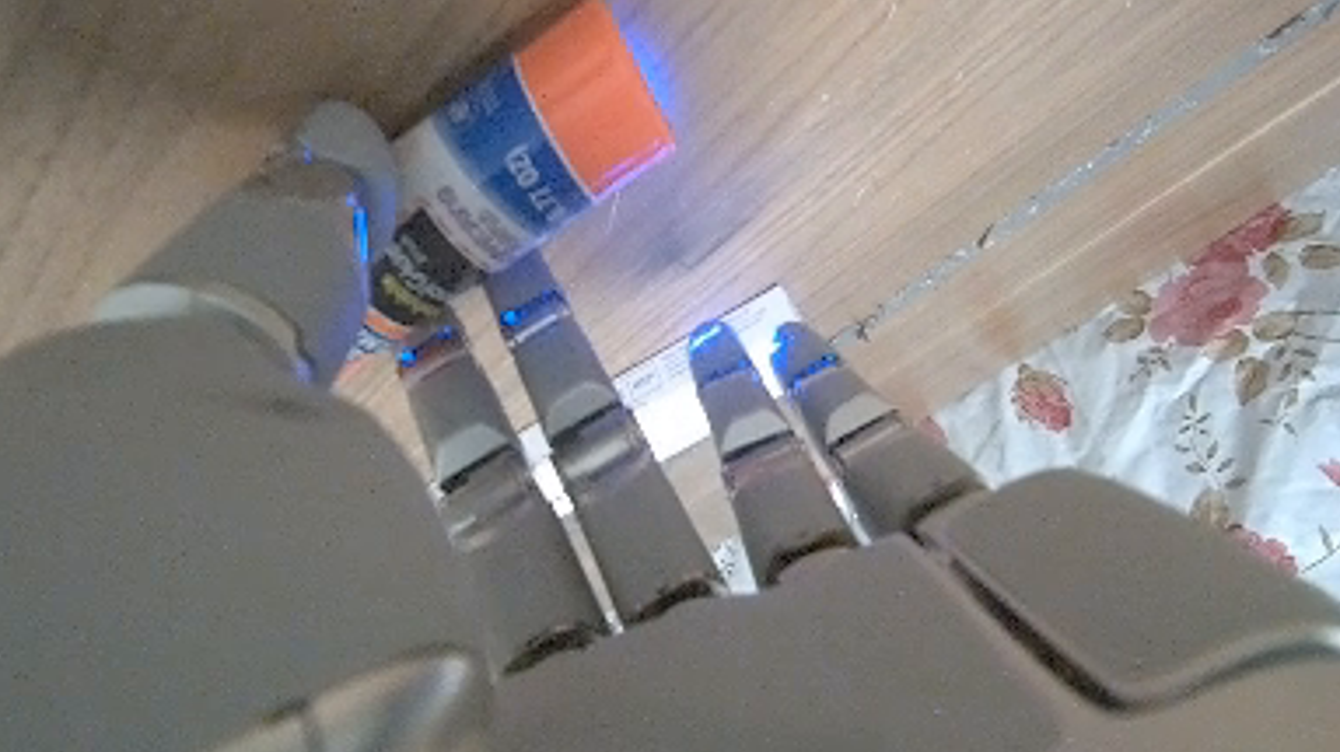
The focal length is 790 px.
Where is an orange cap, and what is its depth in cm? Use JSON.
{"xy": [600, 117], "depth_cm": 12.8}
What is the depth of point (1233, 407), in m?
0.46
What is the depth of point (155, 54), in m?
0.11
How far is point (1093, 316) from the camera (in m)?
0.52
